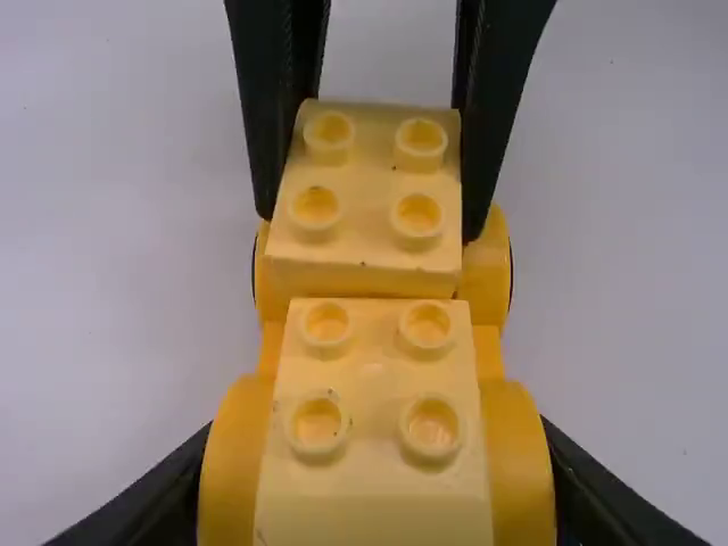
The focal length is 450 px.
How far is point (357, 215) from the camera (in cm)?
7.6
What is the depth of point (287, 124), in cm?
7.9
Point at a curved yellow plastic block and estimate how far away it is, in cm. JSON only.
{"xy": [484, 287], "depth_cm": 9.3}
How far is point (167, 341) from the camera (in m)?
0.12
